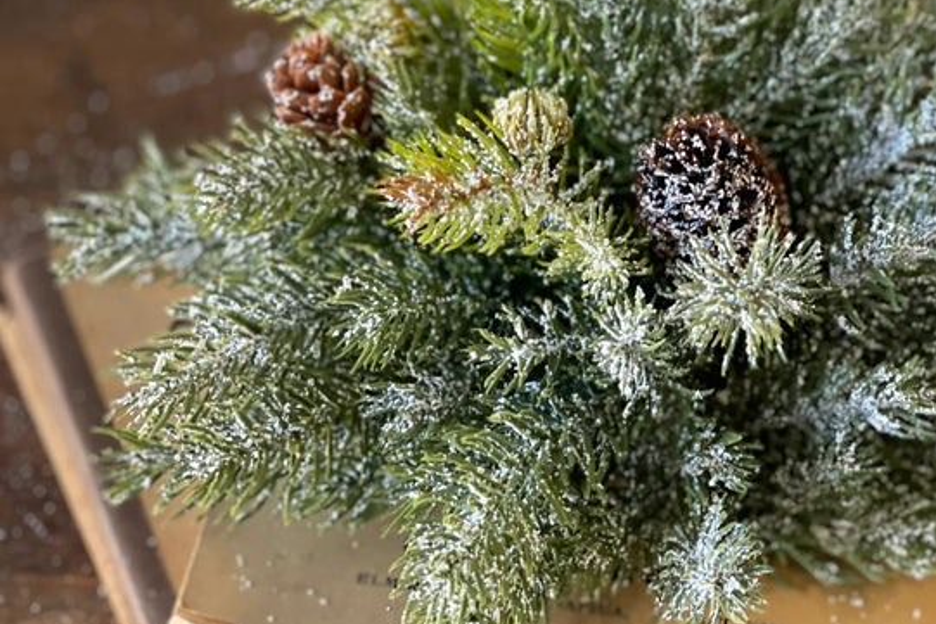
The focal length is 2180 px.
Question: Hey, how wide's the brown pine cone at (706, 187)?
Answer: My estimate is 1.4 inches.

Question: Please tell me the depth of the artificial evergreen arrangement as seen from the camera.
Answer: Maybe 19.7 inches.

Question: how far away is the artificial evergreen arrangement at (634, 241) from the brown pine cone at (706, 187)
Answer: I'd say 0.9 inches.

